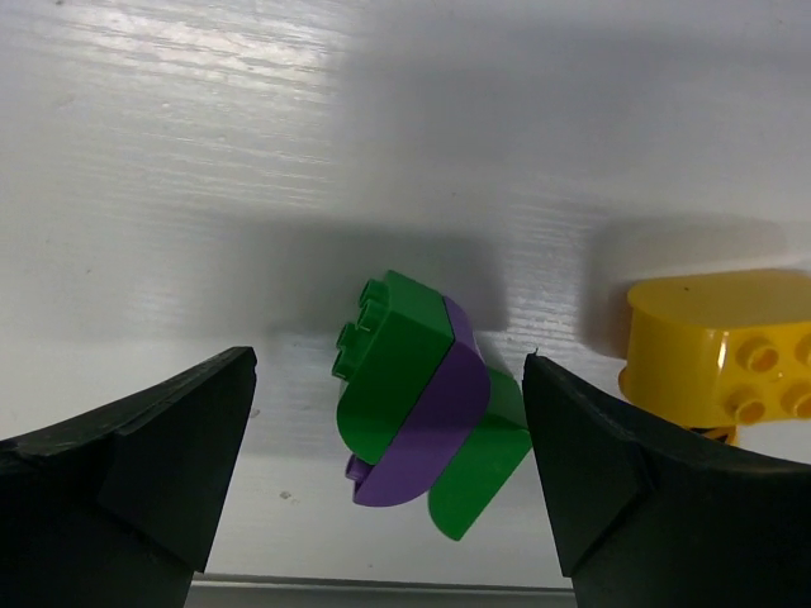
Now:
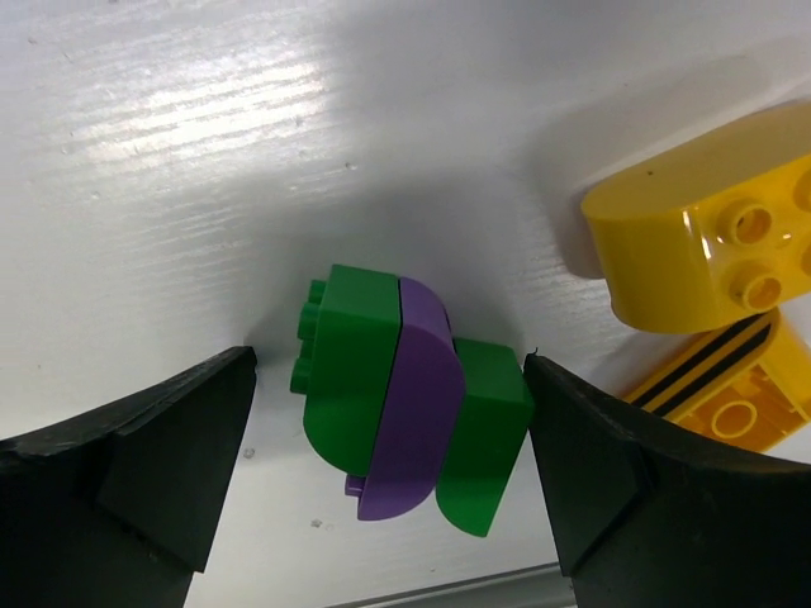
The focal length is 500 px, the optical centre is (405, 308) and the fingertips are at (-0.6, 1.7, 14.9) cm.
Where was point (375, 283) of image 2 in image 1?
[426, 296]
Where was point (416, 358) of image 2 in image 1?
[456, 371]
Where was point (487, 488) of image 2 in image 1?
[475, 496]
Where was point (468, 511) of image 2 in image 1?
[451, 513]
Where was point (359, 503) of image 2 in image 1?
[357, 487]
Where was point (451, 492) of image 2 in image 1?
[443, 494]
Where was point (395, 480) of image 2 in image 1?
[399, 473]
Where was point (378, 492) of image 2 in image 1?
[380, 480]
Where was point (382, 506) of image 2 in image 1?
[378, 494]
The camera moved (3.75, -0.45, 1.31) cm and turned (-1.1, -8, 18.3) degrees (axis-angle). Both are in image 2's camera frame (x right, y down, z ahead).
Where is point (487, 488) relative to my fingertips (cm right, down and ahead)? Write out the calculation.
In image 1: (475, 496)
Lens distortion: small
Without the rotation = (475, 496) rotated by (1.1, 8, -18.3) degrees = (603, 449)
Shift in x = 603 − 487 = 116 px
Pixels from centre = 603 − 405 = 198 px
Depth = (focal length × move right − pixels from centre × move ahead) ÷ shift = (500 × 3.75 − 198 × 1.31) ÷ 116 = (1875 − 259.38) ÷ 116 = 1615.62 ÷ 116 = 13.9 cm
Right of the camera = (x − centre x) × depth ÷ focal length = (487 − 405) × 13.9 ÷ 500 = 2.3 cm
Down from the camera = (y − centre y) × depth ÷ focal length = (488 − 308) × 13.9 ÷ 500 = 5.0 cm
Offset = (right, down, depth) − fingertips = (2.3, 5.0, 13.9) − (-0.6, 1.7, 14.9) = (2.9, 3.3, -1.0) cm
Between the fingers? maybe
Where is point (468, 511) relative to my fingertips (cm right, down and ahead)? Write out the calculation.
In image 1: (451, 513)
Lens distortion: small
Without the rotation = (451, 513) rotated by (1.1, 8, -18.3) degrees = (584, 472)
Shift in x = 584 − 468 = 116 px
Pixels from centre = 584 − 405 = 179 px
Depth = (focal length × move right − pixels from centre × move ahead) ÷ shift = (500 × 3.75 − 179 × 1.31) ÷ 116 = (1875 − 234.49) ÷ 116 = 1640.51 ÷ 116 = 14.1 cm
Right of the camera = (x − centre x) × depth ÷ focal length = (468 − 405) × 14.1 ÷ 500 = 1.8 cm
Down from the camera = (y − centre y) × depth ÷ focal length = (511 − 308) × 14.1 ÷ 500 = 5.7 cm
Offset = (right, down, depth) − fingertips = (1.8, 5.7, 14.1) − (-0.6, 1.7, 14.9) = (2.4, 4.0, -0.8) cm
Between the fingers? no
